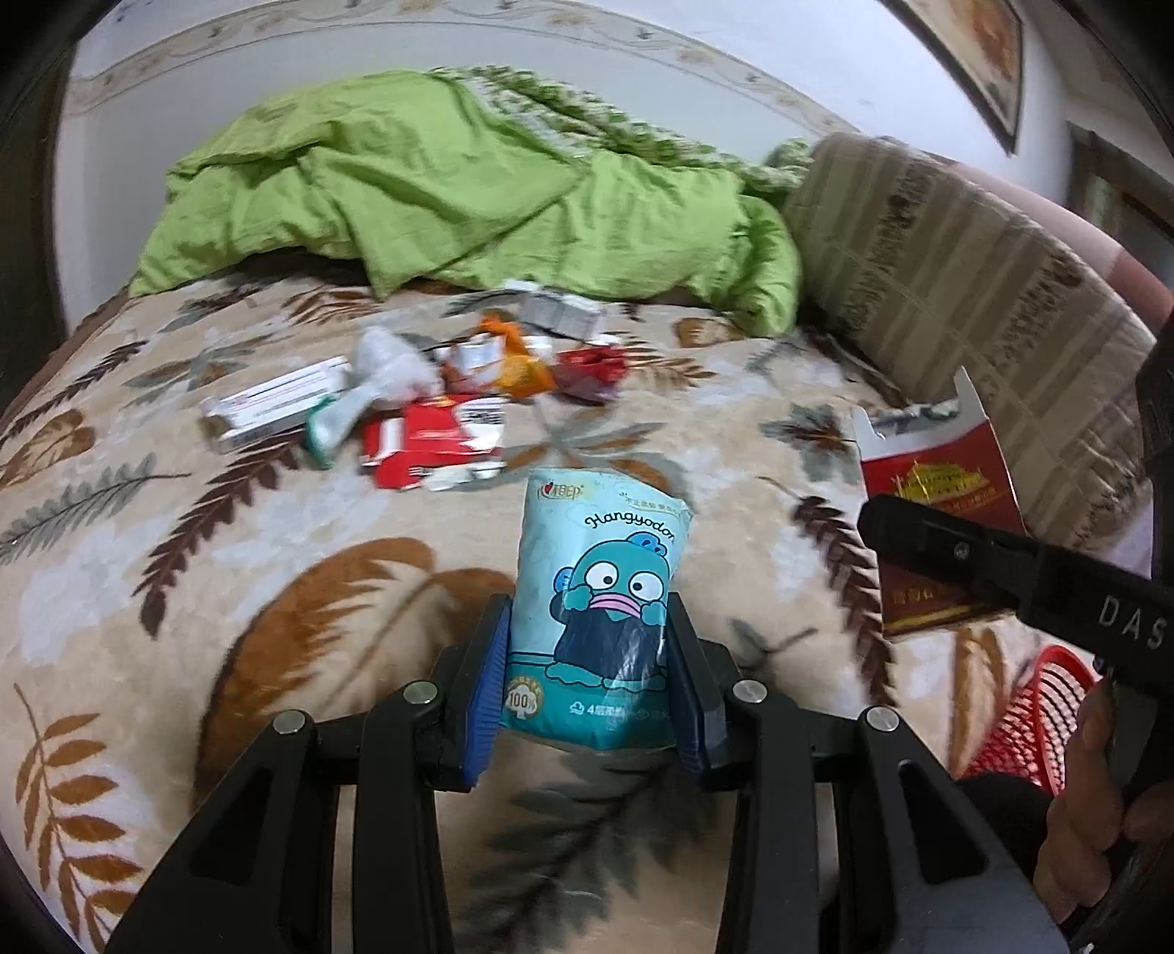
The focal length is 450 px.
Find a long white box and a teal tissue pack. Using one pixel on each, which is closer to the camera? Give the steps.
Long white box: at (276, 412), depth ≈ 24.7 cm
Teal tissue pack: at (599, 610), depth ≈ 10.0 cm
Comparison: 10.0 < 24.7
Closer to the camera: teal tissue pack
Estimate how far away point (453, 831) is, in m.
0.12
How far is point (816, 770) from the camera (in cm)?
6.2
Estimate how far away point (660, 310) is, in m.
0.61
